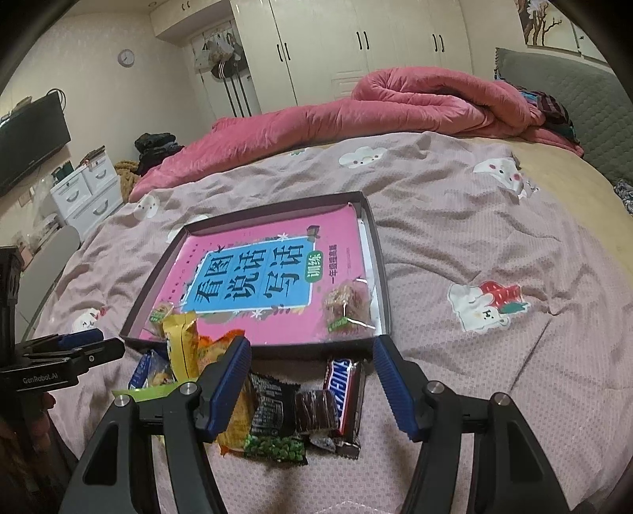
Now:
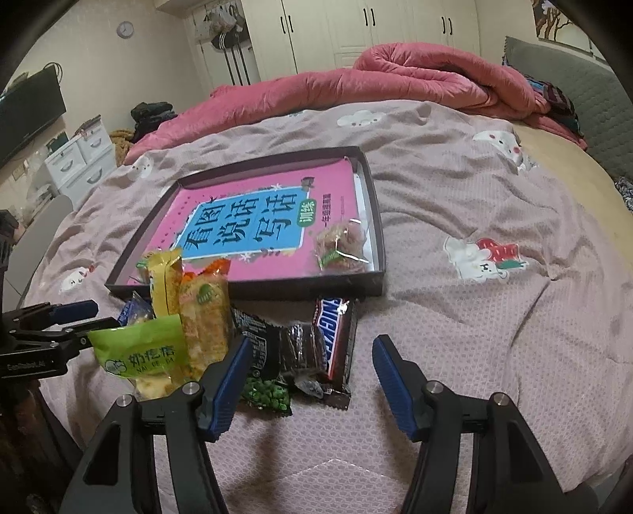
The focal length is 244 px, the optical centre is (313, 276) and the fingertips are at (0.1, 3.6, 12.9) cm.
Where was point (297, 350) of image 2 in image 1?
[311, 413]
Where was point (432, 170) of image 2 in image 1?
[435, 213]
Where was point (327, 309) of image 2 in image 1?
[337, 370]
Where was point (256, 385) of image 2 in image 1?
[275, 442]
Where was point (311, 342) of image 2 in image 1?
[324, 406]
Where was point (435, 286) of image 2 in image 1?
[438, 343]
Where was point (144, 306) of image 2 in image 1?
[162, 362]
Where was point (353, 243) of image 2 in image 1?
[360, 305]
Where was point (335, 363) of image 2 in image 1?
[346, 421]
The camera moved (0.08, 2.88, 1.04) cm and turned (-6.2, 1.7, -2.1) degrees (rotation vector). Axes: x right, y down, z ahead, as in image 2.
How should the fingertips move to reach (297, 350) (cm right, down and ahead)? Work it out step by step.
Same point in image 1: (311, 413)
Lens distortion: too large to triangulate
Depth by eye ≈ 13.2 cm
Right of the camera = (x − centre x) × depth / focal length = (297 − 313) × 13.2 / 244 = -0.9 cm
Down from the camera = (y − centre y) × depth / focal length = (350 − 276) × 13.2 / 244 = 4.0 cm
Offset = (right, down, depth) − fingertips = (-0.9, 4.0, 13.2) − (0.1, 3.6, 12.9) = (-1.0, 0.4, 0.3) cm
Between the fingers? yes
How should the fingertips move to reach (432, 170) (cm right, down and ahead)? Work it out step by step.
Same point in image 1: (435, 213)
Lens distortion: too large to triangulate
Depth by eye ≈ 25.0 cm
Right of the camera ≈ 14.5 cm
Down from the camera ≈ -12.9 cm
Offset = (right, down, depth) − fingertips = (14.5, -12.9, 25.0) − (0.1, 3.6, 12.9) = (14.4, -16.5, 12.1) cm
Between the fingers? no
